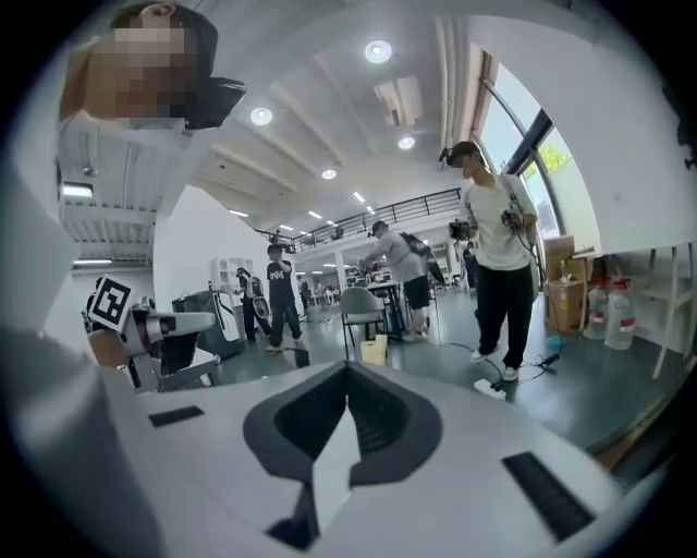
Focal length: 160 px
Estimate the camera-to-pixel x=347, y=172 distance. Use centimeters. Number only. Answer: 646
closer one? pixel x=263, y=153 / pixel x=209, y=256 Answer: pixel x=209, y=256
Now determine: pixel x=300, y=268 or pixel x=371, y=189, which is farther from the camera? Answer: pixel x=300, y=268
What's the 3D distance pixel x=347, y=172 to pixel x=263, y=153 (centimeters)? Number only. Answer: 358
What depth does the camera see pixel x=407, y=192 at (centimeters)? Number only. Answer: 581
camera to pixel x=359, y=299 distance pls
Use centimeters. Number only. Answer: 158
